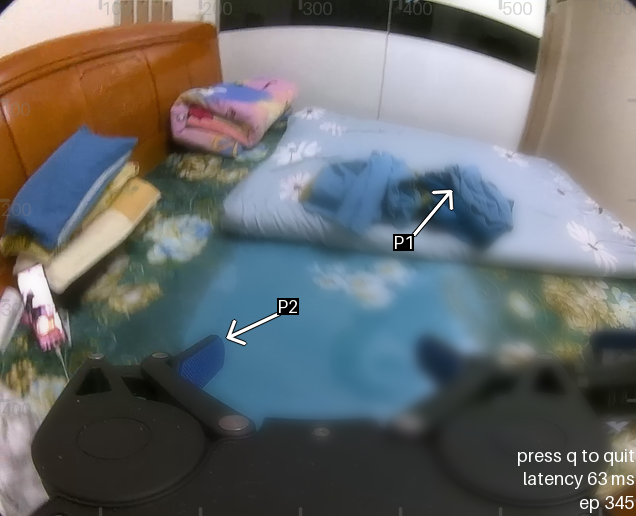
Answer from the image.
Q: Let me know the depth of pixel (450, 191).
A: It's roughly 72.0 cm from the lens.
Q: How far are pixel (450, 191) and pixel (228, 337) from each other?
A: They're about 64.0 cm apart.
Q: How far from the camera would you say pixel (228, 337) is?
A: Roughly 50.6 cm from the viewpoint.
